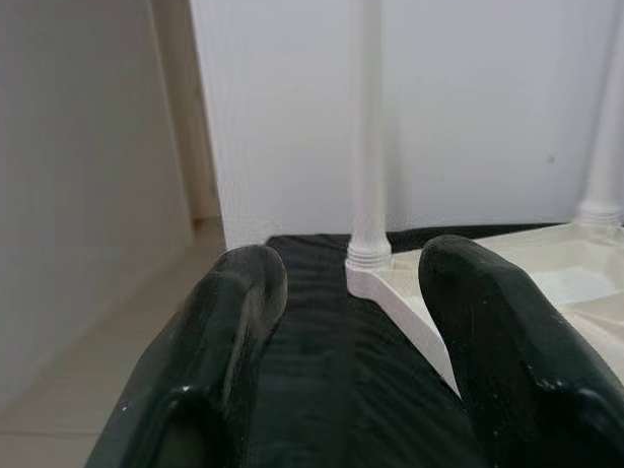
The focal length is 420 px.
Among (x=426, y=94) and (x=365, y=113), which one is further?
(x=426, y=94)

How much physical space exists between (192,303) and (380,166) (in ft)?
1.269

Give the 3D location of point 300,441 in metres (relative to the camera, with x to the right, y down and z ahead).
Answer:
(-0.007, 0.140, 0.279)

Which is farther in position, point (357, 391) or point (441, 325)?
point (357, 391)

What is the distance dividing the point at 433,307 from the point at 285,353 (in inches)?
11.66

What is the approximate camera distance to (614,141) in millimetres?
521

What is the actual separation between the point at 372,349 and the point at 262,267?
0.987 ft

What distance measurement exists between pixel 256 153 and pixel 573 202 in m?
0.493

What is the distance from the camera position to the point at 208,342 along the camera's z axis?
6.2 centimetres

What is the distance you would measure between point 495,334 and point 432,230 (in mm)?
588

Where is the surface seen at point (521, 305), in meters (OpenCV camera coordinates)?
(0.034, 0.012, 0.066)

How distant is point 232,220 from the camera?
2.288 ft

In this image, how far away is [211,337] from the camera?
6.3 cm

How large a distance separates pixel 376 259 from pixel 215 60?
1.283 ft

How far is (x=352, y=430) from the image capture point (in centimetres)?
28.4

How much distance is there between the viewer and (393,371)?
339 millimetres

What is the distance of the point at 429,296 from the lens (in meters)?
0.099

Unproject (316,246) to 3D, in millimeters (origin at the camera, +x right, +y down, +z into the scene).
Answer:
(7, 19, 635)

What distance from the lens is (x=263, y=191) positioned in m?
0.672

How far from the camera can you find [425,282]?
0.100 m

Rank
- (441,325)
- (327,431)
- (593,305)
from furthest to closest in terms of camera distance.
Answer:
(593,305), (327,431), (441,325)

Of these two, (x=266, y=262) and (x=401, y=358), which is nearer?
(x=266, y=262)

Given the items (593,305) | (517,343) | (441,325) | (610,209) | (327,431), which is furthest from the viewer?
(610,209)
